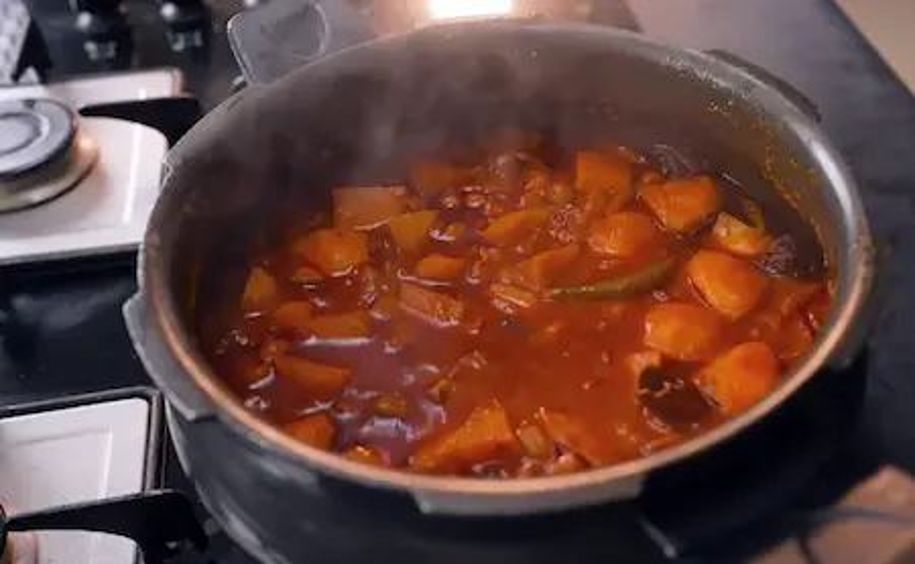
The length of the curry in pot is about 21.6 centimetres.
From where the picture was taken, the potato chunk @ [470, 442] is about 56.0 centimetres away.
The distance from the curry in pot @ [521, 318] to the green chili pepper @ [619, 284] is 3.7 centimetres.
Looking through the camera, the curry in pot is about 61.3 centimetres away.
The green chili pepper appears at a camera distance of 61.8 centimetres.
